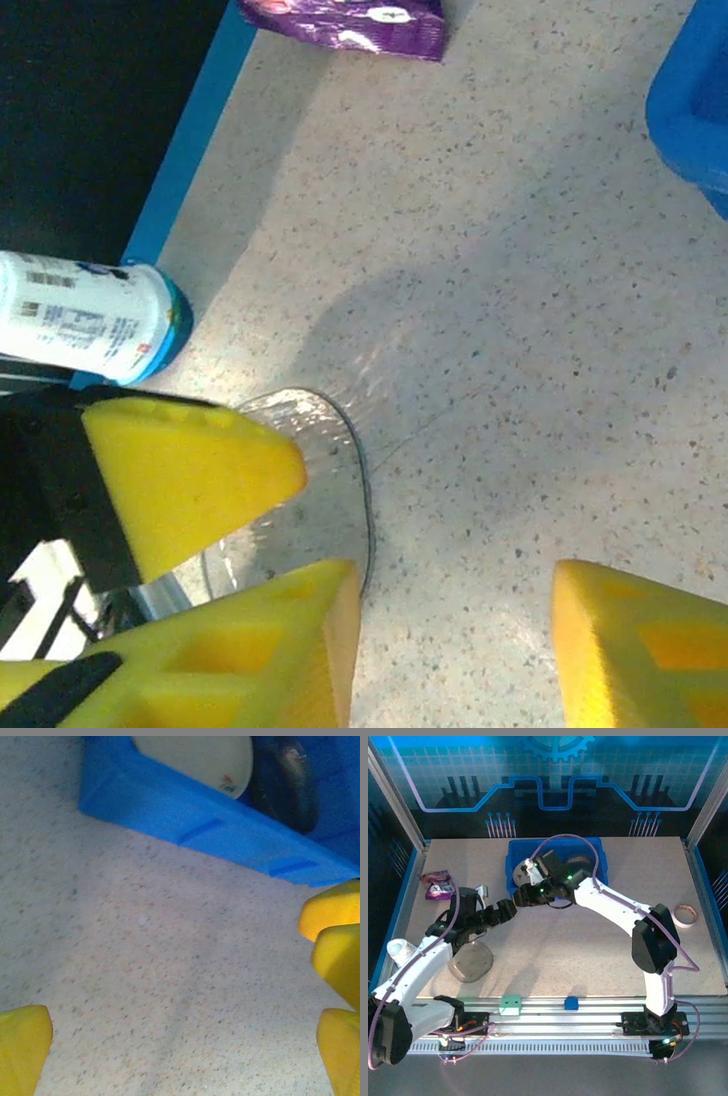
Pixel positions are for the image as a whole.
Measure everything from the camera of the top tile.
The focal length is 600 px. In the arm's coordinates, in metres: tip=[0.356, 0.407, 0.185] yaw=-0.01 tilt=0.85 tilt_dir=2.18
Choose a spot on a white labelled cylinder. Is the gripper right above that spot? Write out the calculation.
White labelled cylinder: at (73, 319)
Where the gripper would land: (693, 528)
Error right in the picture ≈ -0.349 m
Error up in the picture ≈ 0.127 m
Picture right, in the arm's axes = (cos(yaw), sin(yaw)) = (cos(-0.01), sin(-0.01)) = (1.000, -0.010)
Picture up, in the arm's axes = (-sin(yaw), cos(yaw)) = (0.010, 1.000)
Move = error right × picture right + error up × picture up = -0.349 × (1.000, -0.010) + 0.127 × (0.010, 1.000) = (-0.348, 0.130) m
Goal = tip + move = (0.356, 0.407) + (-0.348, 0.130) = (0.008, 0.537) m
Distance to move = √((-0.348)² + 0.130²) = 0.371 m
Lined up (within 0.02 m)? 0.371 ≥ 0.02, so no
